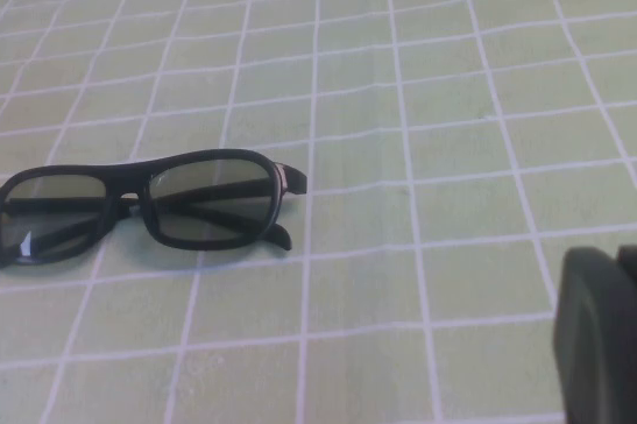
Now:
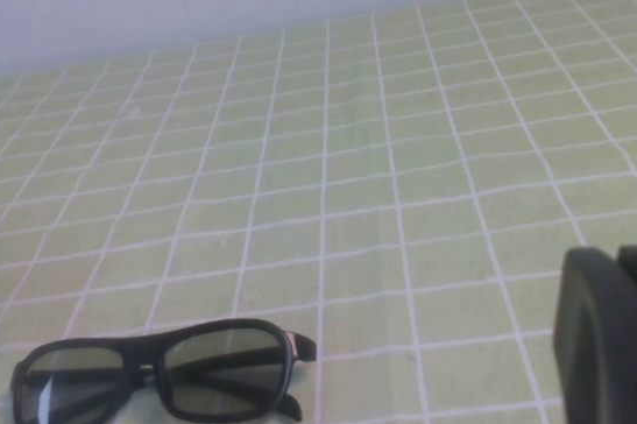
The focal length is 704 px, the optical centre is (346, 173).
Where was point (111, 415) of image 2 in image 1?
[95, 242]
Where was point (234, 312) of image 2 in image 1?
[222, 146]
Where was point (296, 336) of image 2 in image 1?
[286, 167]
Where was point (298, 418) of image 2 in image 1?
[287, 247]
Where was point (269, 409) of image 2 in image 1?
[258, 238]
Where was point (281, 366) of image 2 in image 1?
[270, 198]
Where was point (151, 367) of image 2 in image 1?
[136, 196]
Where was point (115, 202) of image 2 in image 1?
[95, 36]
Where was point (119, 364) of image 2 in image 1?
[102, 192]
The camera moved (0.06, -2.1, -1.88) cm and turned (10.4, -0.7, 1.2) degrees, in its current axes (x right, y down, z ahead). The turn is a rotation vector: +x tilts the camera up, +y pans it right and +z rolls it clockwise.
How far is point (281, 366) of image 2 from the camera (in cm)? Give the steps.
Same point in image 1: (270, 198)
Lens distortion: small
Without the rotation = (270, 198) rotated by (-10.4, 0.7, -1.2) degrees = (279, 330)
Parallax in y = 330 - 366 = -36 px
Pixels from centre = 330 - 173 = 157 px
Depth = (focal length × move down - pixels from centre × move ahead) / parallax = (704 × (-2.1) - 157 × (-1.88)) / (-36) = (-1478.4 - (-295.16)) / (-36) = -1183.24 / (-36) = 32.9 cm
